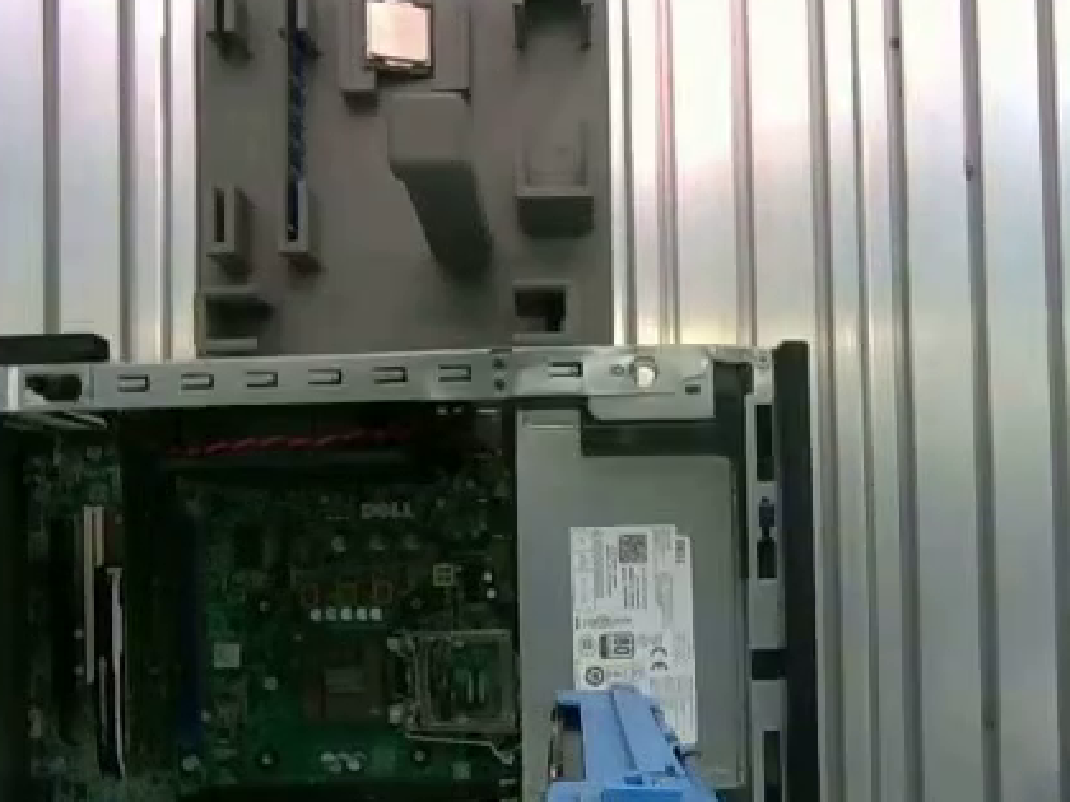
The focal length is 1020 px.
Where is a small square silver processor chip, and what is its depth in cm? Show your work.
Pixel: (396, 24)
Edge pixels: (398, 1), (398, 70)
Span in the image = 70 - 1 = 69 px
Real span ≈ 3.5 cm
Distance from the camera = focal length * real span / span in the image = 1020 * 3.5 / 69 = 51.7 cm
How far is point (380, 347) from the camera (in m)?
0.509
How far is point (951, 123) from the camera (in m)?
0.522
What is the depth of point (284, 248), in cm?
48.9
